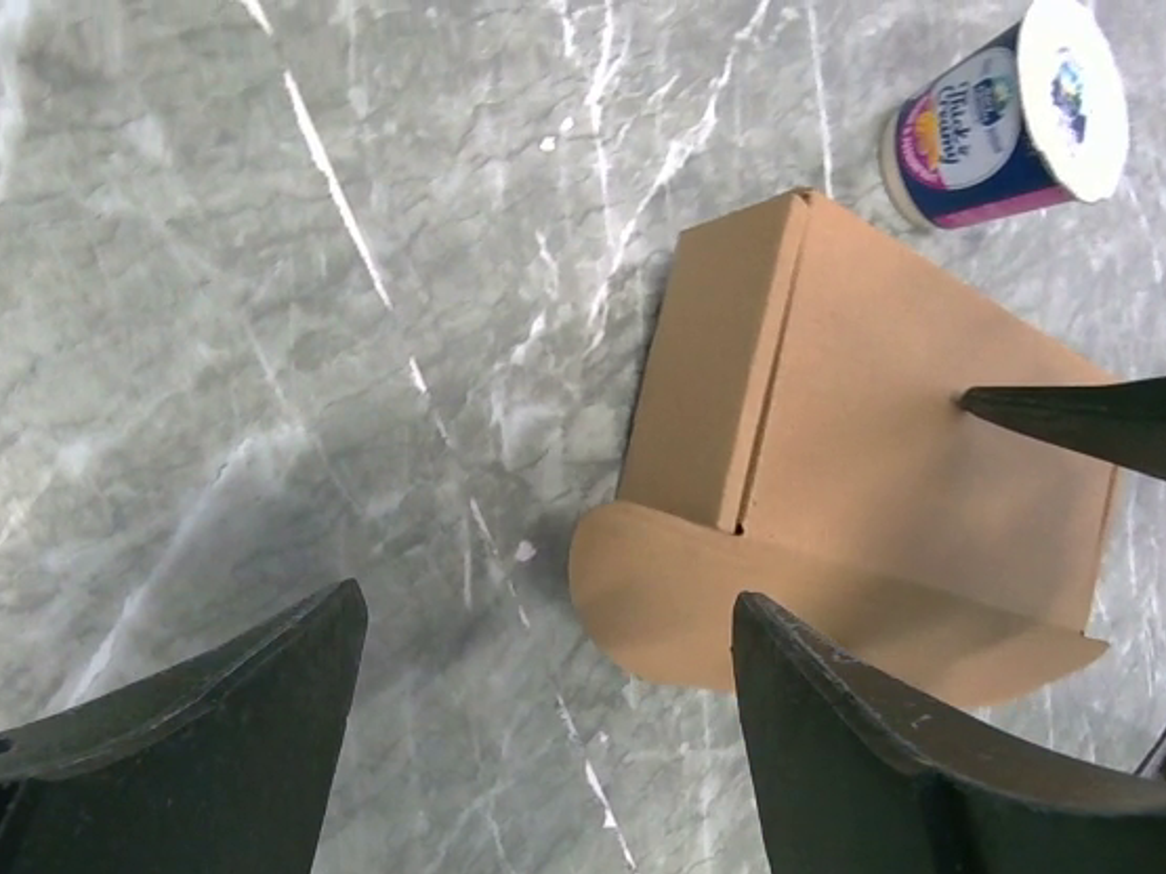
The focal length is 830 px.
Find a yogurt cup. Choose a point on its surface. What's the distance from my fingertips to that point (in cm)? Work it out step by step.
Where the fingertips would meet: pixel (544, 607), depth ≈ 14.9 cm
Yogurt cup: pixel (1022, 131), depth ≈ 27.6 cm
Ahead = object depth - fingertip depth = 27.6 - 14.9 = 12.7 cm
Right of the fingertips ≈ 15.7 cm
Down from the fingertips ≈ -14.6 cm
Straight-line distance = √(ahead² + right² + down²) = √(12.7² + 15.7² + (-14.6)²) = 24.9 cm
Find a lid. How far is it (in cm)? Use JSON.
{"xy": [1072, 89], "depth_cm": 28.5}
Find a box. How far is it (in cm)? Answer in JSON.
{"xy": [805, 467], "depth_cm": 21.3}
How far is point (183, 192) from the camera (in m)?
0.19
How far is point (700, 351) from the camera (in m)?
0.23
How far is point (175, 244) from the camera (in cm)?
18.9
